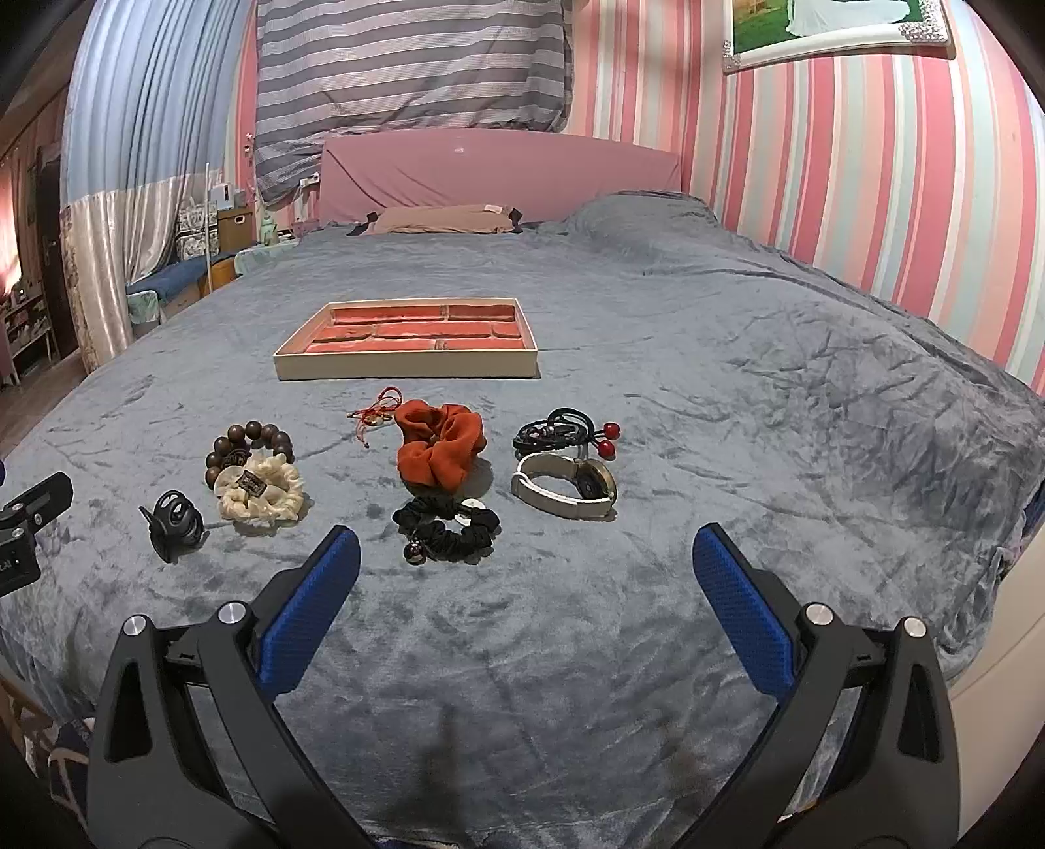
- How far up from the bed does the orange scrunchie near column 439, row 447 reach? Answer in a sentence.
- The orange scrunchie near column 439, row 447 stands 0.054 m high.
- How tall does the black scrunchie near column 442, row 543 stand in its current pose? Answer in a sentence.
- In this pose, the height of the black scrunchie near column 442, row 543 is 0.020 m.
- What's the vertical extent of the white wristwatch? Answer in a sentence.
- As it sits, the white wristwatch is 0.025 m tall.
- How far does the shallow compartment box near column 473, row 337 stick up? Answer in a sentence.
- The shallow compartment box near column 473, row 337 rises 0.035 m from the bed.
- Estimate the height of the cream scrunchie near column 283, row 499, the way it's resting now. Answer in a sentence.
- As it sits, the cream scrunchie near column 283, row 499 is 0.033 m tall.
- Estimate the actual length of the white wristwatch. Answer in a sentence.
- The length of the white wristwatch is about 0.082 m.
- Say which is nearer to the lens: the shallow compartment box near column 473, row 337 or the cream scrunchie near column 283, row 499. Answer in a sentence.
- Of the shallow compartment box near column 473, row 337 and the cream scrunchie near column 283, row 499, the one in front from the camera's view is the cream scrunchie.
